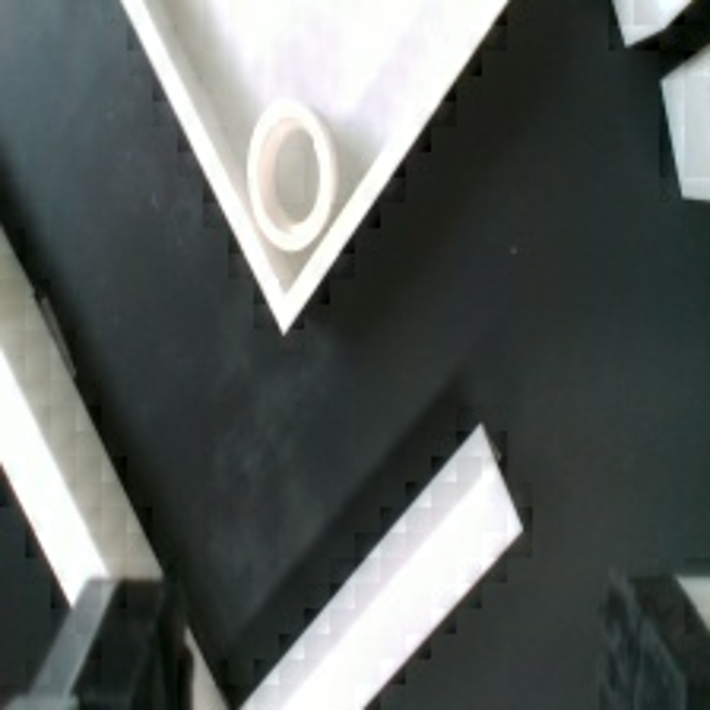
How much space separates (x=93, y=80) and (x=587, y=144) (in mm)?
217

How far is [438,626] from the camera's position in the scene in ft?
0.802

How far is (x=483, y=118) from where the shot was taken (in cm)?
21.7

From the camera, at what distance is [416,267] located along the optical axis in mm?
225

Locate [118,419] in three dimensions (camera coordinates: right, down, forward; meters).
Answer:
(-0.115, 0.019, 0.240)

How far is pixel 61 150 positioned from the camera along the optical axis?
0.745 feet

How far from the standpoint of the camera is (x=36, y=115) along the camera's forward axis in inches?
8.89

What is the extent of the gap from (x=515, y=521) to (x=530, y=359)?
45mm

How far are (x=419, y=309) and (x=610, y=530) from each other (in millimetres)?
107

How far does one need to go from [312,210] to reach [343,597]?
0.331ft

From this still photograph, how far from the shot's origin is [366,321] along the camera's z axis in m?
0.229

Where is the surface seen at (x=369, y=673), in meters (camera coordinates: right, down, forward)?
(0.004, 0.080, 0.219)

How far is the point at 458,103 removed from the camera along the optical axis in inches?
8.53

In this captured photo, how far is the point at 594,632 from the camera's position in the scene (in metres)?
0.241

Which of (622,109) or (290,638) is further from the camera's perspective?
(290,638)

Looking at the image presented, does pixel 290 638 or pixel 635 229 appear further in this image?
pixel 290 638

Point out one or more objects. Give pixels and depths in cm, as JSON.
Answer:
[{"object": "tray", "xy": [381, 80], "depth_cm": 21.6}]
